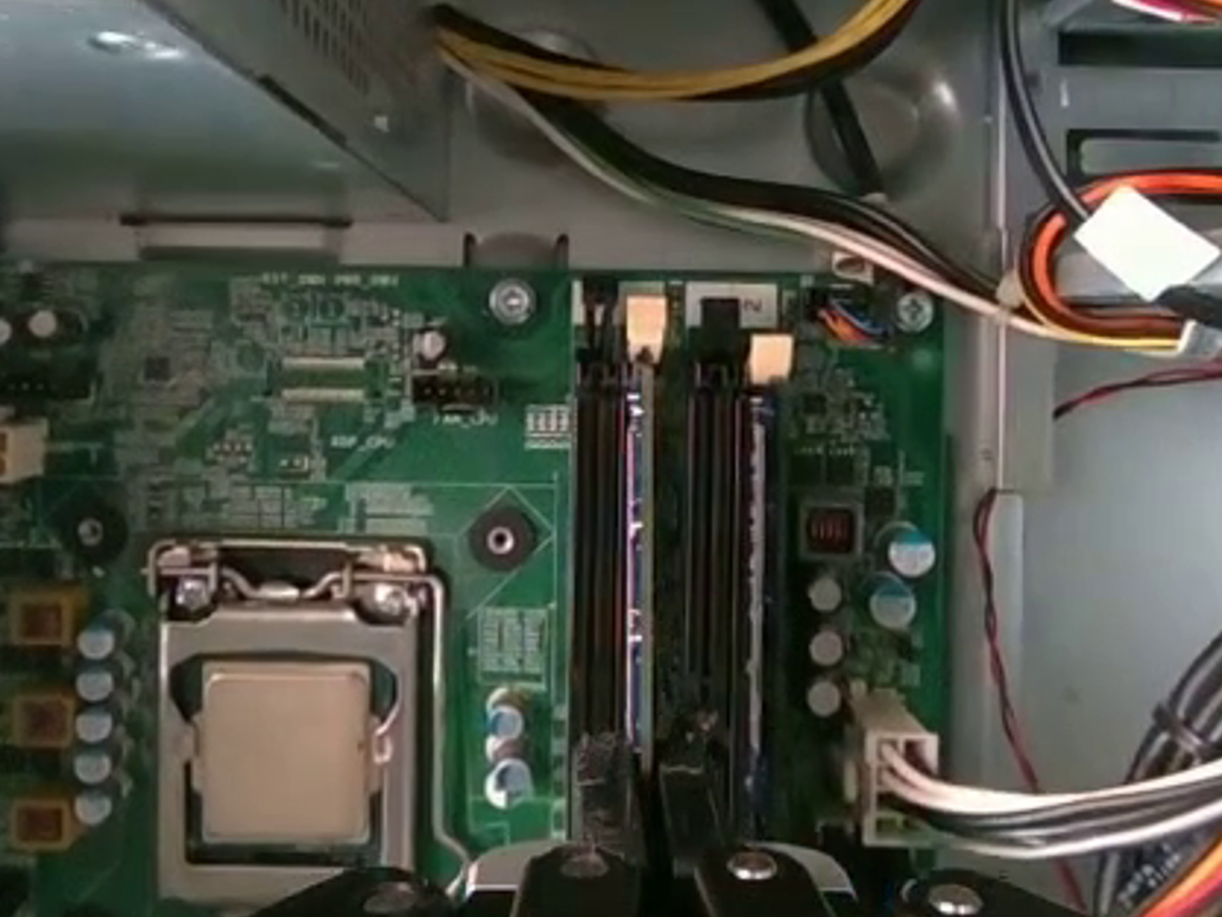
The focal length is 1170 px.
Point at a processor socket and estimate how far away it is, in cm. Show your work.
Pixel: (294, 745)
Endpoints: (282, 663), (282, 848)
Size in pixels = 848 − 663 = 185 px
Actual size ≈ 3.3 cm
Distance = focal length × actual size / size in pixels = 1170 × 3.3 / 185 = 20.9 cm
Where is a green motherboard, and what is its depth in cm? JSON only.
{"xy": [317, 408], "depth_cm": 21.1}
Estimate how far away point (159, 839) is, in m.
0.207
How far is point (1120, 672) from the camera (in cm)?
22.4
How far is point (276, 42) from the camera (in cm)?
10.0
